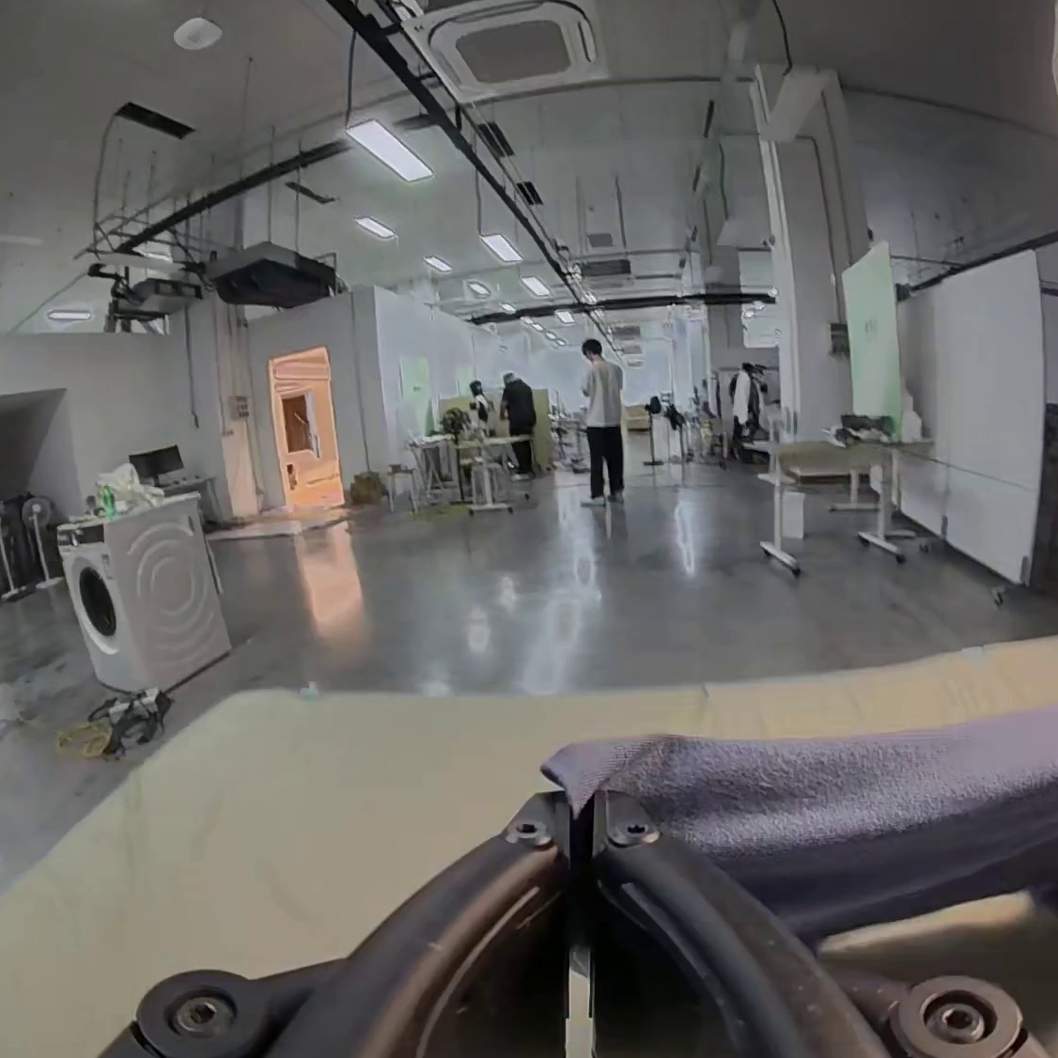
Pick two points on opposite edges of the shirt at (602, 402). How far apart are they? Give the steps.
Real span ≈ 65.9 cm
Edges: (602, 358), (602, 427)
Span in the image = 427 − 358 = 69 px
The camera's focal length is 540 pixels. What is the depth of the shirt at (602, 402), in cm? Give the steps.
Distance = focal length × real span ÷ span in the image = 540 × 65.9 ÷ 69 = 515.7 cm
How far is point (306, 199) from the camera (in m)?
5.190
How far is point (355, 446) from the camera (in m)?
6.545
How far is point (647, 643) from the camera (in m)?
2.260
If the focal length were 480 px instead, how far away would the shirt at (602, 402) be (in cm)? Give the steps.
Distance = focal length × real span ÷ span in the image = 480 × 65.9 ÷ 69 = 458.4 cm
